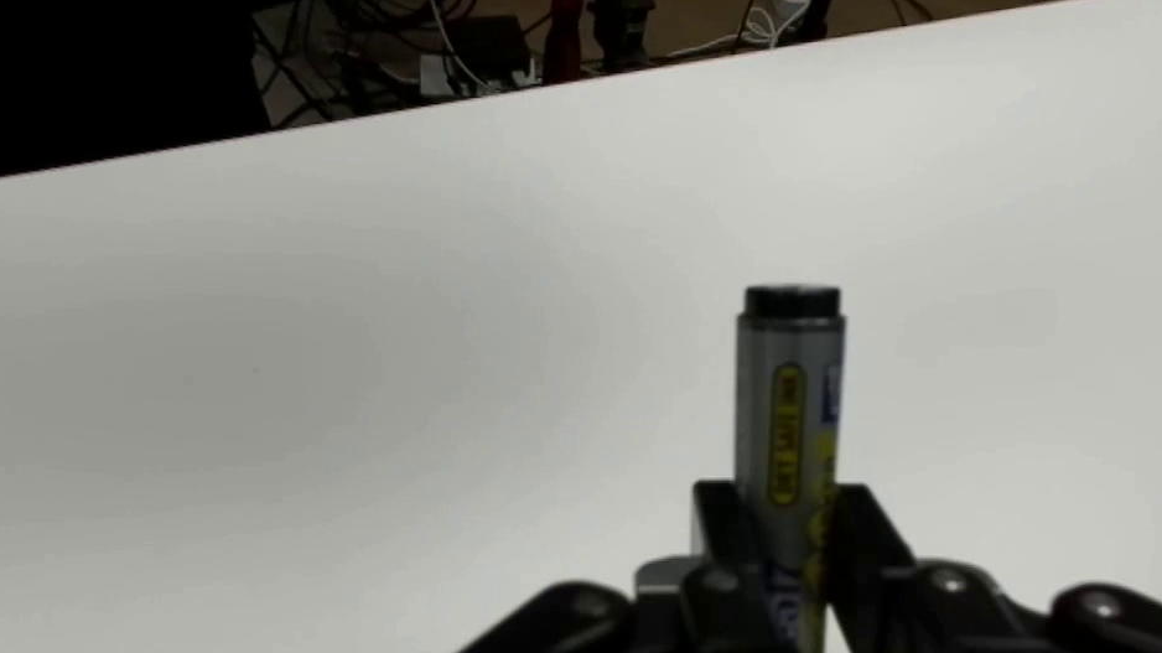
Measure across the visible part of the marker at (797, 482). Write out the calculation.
Actual size ≈ 1.8 cm
Opposite edges: (735, 479), (835, 484)
Size in the image = √((835 − 735)² + (484 − 479)²) = 100 px
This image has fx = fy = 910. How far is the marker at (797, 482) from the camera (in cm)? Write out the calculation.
Depth = focal length × actual size / size in the image = 910 × 1.8 / 100 = 16.4 cm
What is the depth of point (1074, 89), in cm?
52.2
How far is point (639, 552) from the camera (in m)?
0.34
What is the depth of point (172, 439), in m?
0.34
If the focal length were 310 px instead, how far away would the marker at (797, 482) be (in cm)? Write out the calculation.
Depth = focal length × actual size / size in the image = 310 × 1.8 / 100 = 5.6 cm
